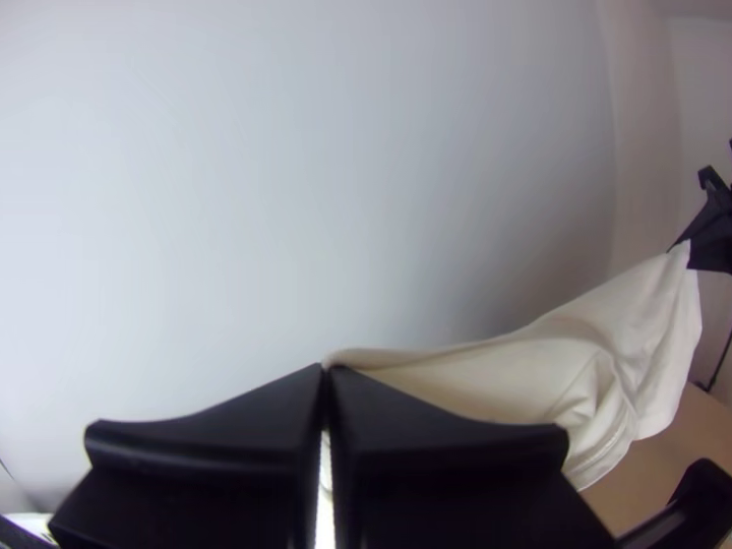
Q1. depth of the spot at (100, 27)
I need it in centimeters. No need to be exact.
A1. 32cm

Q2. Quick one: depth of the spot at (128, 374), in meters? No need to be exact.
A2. 0.48m

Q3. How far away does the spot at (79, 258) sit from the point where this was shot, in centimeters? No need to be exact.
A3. 41cm

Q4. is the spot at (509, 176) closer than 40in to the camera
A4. yes

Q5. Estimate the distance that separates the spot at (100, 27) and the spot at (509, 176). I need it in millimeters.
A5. 766mm

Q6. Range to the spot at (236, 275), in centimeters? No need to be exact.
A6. 51cm

